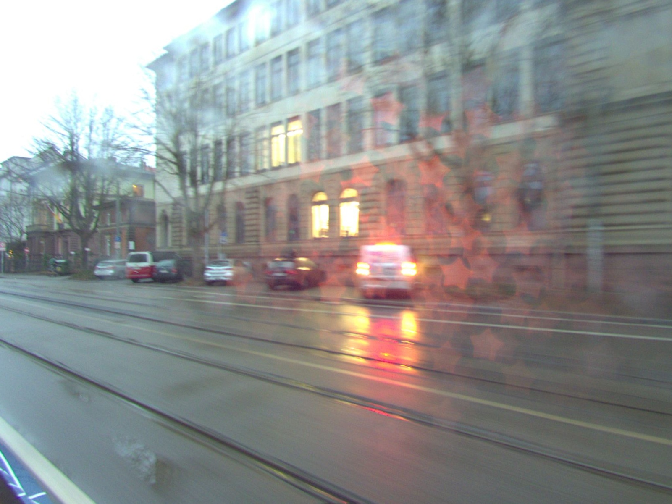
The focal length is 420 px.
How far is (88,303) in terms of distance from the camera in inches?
640

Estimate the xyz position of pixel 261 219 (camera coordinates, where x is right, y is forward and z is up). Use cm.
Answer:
(-520, 2903, 221)

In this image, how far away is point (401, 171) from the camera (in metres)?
21.9

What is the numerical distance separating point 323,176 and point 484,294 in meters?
14.6

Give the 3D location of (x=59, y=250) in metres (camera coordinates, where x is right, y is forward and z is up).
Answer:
(-36.36, 55.12, 0.15)

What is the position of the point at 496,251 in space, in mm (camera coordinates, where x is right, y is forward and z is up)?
(7127, 18611, 26)

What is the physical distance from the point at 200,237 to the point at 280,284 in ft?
25.6

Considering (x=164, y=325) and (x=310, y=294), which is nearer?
(x=164, y=325)

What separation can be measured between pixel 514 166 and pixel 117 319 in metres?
16.3

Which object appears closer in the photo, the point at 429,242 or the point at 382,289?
the point at 382,289

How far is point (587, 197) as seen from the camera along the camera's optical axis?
16.1m

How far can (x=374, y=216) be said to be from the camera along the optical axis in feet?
74.6

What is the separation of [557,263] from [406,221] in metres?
7.38

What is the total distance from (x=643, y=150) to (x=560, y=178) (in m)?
2.80

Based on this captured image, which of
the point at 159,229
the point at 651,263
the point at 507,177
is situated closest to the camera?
the point at 651,263

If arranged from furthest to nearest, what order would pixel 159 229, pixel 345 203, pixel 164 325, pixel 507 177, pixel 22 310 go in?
pixel 159 229 > pixel 345 203 > pixel 507 177 > pixel 22 310 > pixel 164 325

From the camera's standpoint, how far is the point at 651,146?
1492cm

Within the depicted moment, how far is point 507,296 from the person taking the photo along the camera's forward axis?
14200 millimetres

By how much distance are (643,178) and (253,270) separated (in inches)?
871

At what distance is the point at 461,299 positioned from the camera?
43.5ft

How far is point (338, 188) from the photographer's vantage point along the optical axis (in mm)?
24625

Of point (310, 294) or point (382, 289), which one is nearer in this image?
point (382, 289)

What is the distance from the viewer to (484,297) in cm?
1304
